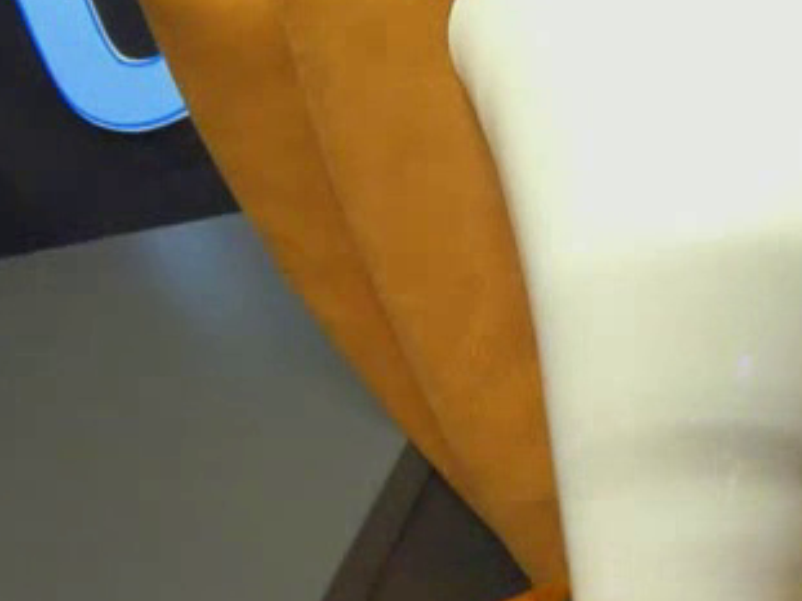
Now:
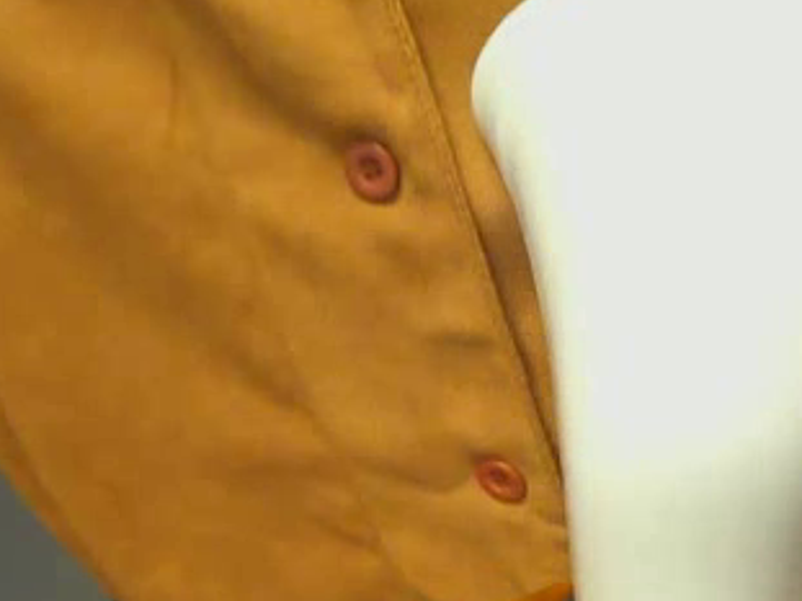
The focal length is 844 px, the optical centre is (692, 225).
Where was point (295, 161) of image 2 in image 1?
out of view
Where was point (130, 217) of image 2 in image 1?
out of view
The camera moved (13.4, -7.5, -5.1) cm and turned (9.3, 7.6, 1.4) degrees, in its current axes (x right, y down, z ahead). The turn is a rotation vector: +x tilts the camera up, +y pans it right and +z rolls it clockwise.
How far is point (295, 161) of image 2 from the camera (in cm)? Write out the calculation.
In image 1: out of view, so can't triangulate
Estimated depth ≈ 19.3 cm
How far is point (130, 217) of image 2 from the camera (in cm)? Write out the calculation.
In image 1: out of view, so can't triangulate
Estimated depth ≈ 20.1 cm
